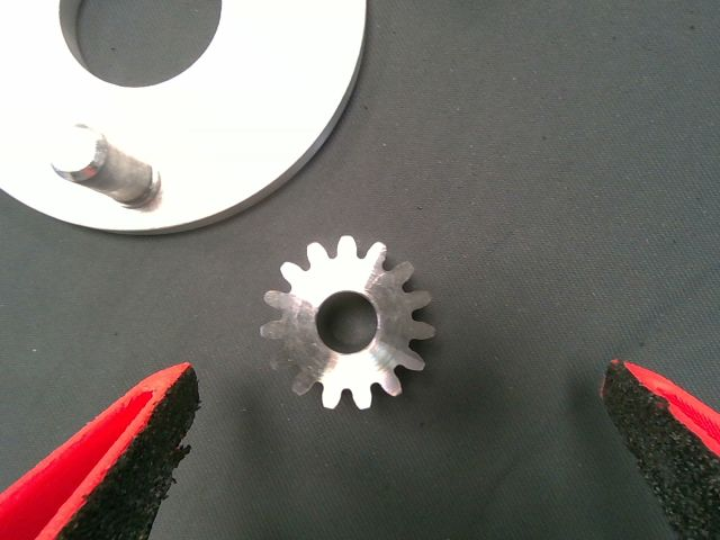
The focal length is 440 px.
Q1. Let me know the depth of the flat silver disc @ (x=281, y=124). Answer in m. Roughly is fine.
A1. 0.12 m

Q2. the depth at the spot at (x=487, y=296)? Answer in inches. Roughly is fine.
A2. 5 in

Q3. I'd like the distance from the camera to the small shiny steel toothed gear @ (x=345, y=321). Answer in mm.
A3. 126 mm

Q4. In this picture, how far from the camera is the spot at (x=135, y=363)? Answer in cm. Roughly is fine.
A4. 13 cm

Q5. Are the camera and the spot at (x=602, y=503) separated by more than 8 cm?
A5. yep

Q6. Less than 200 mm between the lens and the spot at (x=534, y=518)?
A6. yep

